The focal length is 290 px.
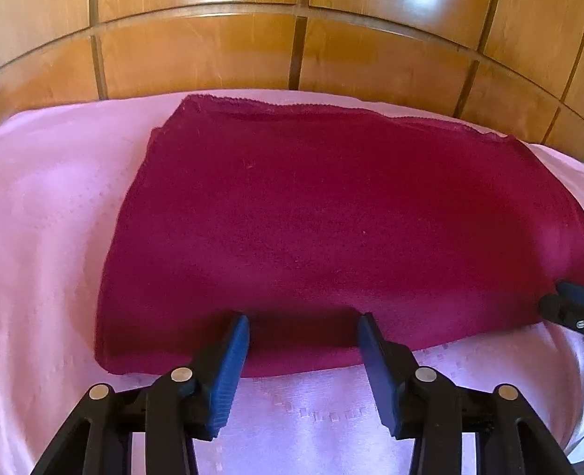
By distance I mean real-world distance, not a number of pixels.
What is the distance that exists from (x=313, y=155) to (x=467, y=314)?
0.14 meters

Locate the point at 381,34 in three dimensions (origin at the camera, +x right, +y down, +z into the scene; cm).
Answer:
(15.2, -35.9, 39.7)

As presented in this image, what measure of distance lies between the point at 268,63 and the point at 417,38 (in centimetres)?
27.7

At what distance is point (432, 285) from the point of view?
134mm

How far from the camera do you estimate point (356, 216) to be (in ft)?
0.51

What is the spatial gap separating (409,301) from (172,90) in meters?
0.50

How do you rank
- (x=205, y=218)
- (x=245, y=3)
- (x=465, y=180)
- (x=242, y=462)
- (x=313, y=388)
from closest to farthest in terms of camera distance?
(x=242, y=462)
(x=313, y=388)
(x=205, y=218)
(x=465, y=180)
(x=245, y=3)

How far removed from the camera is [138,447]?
84mm

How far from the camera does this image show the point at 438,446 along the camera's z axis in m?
0.04

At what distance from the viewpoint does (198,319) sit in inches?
4.48

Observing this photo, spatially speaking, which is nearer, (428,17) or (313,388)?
(313,388)

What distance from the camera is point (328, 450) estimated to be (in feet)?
0.31

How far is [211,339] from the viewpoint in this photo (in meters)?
0.11

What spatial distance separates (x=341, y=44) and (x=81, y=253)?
0.48m

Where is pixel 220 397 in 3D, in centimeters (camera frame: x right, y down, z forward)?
(-2.1, 4.5, 7.2)

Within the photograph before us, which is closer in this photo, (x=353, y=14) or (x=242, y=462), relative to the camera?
(x=242, y=462)

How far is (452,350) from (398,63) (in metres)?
0.51

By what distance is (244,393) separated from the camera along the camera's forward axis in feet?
0.36

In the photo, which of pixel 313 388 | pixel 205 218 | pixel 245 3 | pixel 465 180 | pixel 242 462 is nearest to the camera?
pixel 242 462

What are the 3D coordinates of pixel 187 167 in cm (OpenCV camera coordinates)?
(-6.6, -4.5, 17.1)

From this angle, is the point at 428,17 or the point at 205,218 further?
the point at 428,17

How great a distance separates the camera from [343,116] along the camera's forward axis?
234 mm

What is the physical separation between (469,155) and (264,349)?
0.799 ft
